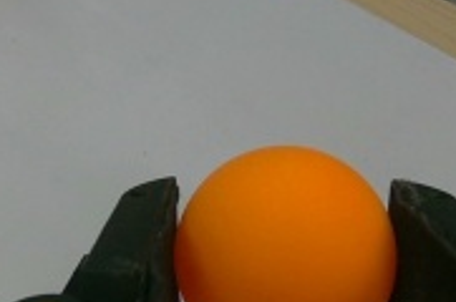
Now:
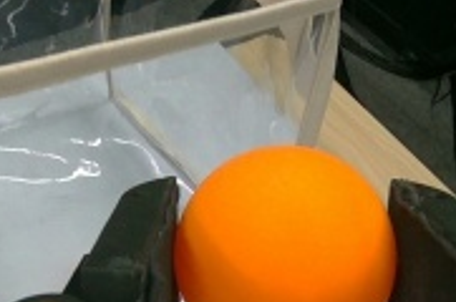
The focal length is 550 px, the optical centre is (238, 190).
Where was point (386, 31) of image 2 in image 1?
out of view
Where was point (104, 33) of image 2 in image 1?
out of view
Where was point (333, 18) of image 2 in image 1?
out of view
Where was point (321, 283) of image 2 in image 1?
moved
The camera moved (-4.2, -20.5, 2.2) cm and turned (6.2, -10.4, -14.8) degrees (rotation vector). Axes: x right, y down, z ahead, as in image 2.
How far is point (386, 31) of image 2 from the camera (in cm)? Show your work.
In image 1: out of view, so can't triangulate
Estimated depth ≈ 161.1 cm
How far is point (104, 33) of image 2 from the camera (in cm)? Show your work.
In image 1: out of view, so can't triangulate
Estimated depth ≈ 40.2 cm
